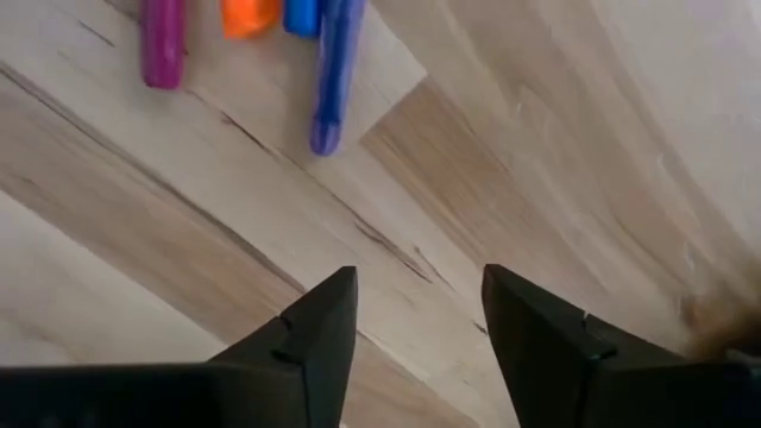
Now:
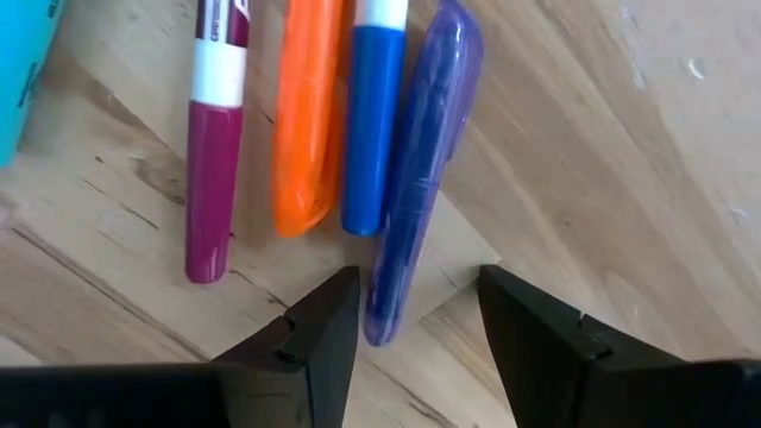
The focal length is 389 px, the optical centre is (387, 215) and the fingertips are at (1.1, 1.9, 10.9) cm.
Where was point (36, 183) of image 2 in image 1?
out of view
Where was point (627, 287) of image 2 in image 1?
[537, 100]
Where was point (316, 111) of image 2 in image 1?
out of view
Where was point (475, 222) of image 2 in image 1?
[403, 36]
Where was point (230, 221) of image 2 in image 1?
[183, 36]
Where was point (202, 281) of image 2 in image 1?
[160, 85]
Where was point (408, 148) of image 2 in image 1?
out of view
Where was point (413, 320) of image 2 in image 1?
[354, 137]
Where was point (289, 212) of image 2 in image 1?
[237, 10]
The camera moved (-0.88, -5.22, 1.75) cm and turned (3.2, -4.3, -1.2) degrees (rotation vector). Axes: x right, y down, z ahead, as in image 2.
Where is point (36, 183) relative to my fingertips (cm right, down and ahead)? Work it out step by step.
Match in image 1: out of view, so can't triangulate
Depth by eye ≈ 11.0 cm
Right of the camera ≈ -10.1 cm
Down from the camera ≈ -0.9 cm
From the fingertips = (right, down, depth) − fingertips = (-10.1, -0.9, 11.0) − (1.1, 1.9, 10.9) = (-11.2, -2.8, 0.1) cm
If I closed now, would that point be between the fingertips? no
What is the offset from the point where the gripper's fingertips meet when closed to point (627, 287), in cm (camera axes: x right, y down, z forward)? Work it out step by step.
Match in image 1: (537, 100)
Lens distortion: small
With the camera's turn undone = (537, 100) rotated by (-3.2, 4.3, 1.2) degrees = (571, 123)
Shift in y = 123 − 287 = -164 px
Pixels from centre = 123 − 215 = -92 px
Depth = (focal length × move down − pixels from centre × move ahead) / shift = (389 × (-5.22) − (-92) × 1.75) / (-164) = (-2030.58 − (-161)) / (-164) = -1869.58 / (-164) = 11.4 cm
Right of the camera = (x − centre x) × depth / focal length = (627 − 387) × 11.4 / 389 = 7.0 cm
Down from the camera = (y − centre y) × depth / focal length = (287 − 215) × 11.4 / 389 = 2.1 cm
From the fingertips = (right, down, depth) − fingertips = (7.0, 2.1, 11.4) − (1.1, 1.9, 10.9) = (5.9, 0.2, 0.5) cm
If I closed now, would that point be between the fingertips? no
